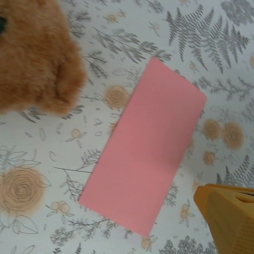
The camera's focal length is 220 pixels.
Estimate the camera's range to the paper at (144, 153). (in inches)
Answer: 10.4
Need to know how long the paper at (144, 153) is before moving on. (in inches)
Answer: 7.9
